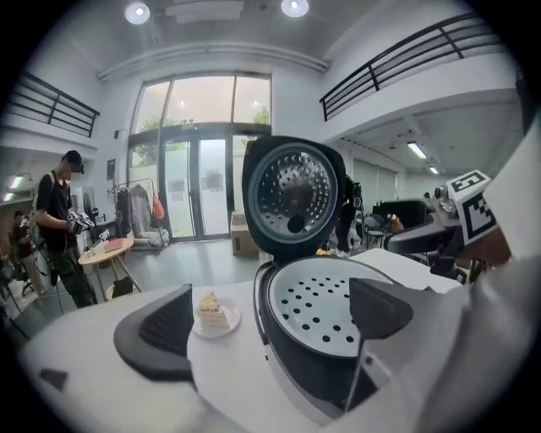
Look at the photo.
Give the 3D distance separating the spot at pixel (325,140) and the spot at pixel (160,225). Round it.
4.1 m
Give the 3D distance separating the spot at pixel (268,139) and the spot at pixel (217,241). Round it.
2.9 m
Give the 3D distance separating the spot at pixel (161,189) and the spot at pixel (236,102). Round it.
2.6 m
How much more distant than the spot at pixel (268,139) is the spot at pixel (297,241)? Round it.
0.1 m
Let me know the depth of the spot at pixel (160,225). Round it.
2.2 m
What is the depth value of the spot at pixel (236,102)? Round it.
2.3 m
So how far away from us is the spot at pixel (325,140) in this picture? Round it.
2.6 m
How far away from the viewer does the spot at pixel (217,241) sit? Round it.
2.8 m
